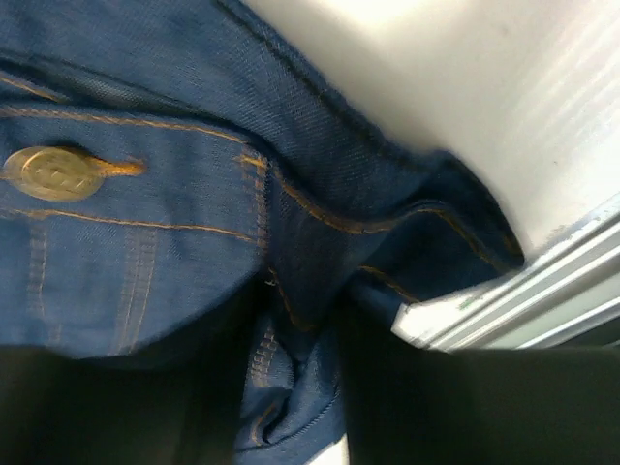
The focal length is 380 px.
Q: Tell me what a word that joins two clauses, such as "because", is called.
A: It is called a conjunction.
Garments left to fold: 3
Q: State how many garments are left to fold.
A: There are 3 garments left to fold.
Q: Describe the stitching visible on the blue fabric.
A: Orange-brown stitched lines
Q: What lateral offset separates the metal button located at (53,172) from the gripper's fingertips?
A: left by 2.9 inches
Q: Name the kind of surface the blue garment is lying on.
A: A pale, whitish surface
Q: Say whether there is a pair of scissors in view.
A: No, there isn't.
